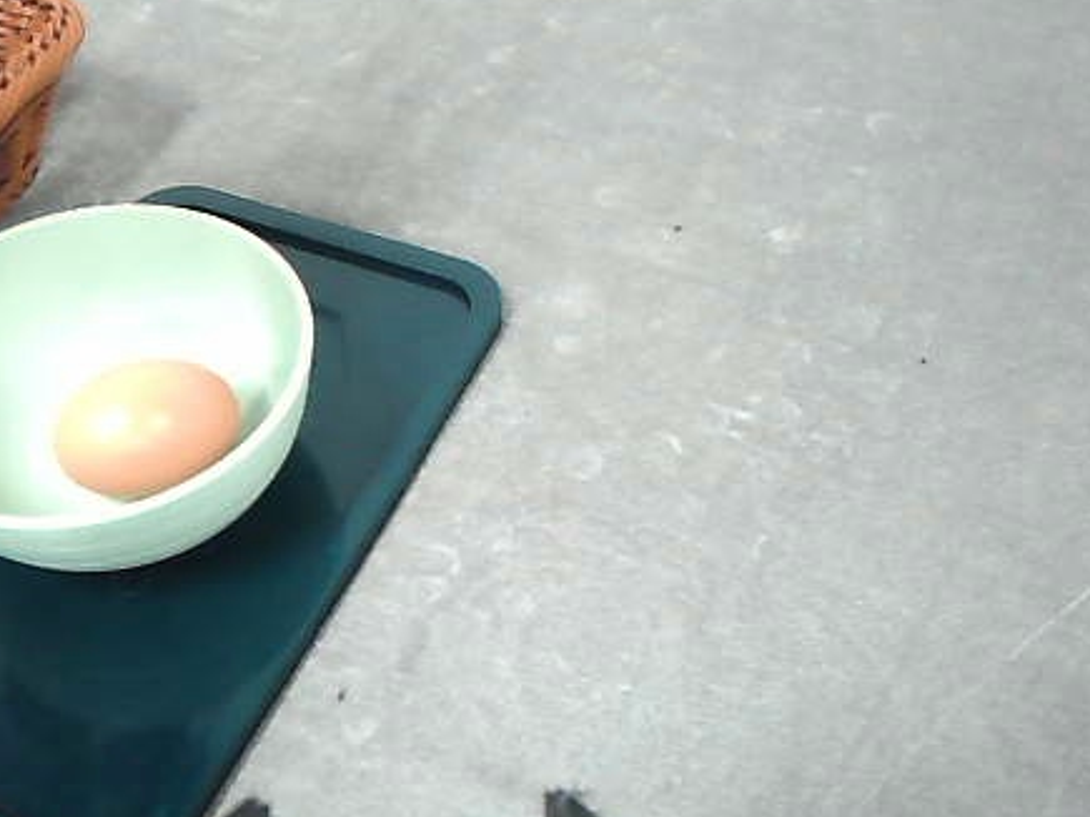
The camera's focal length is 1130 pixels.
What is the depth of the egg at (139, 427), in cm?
35.2
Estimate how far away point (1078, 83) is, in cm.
49.0
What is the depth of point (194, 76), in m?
0.529
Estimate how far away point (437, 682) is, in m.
0.340
